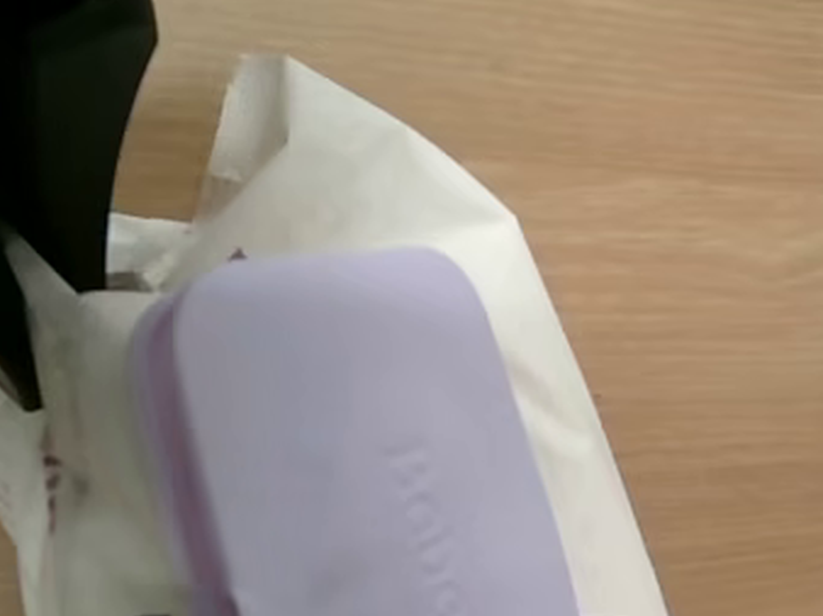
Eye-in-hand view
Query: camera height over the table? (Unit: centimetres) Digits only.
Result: 21.8
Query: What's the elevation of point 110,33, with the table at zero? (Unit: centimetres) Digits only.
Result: 9.4
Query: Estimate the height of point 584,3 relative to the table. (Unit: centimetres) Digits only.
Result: 0.0
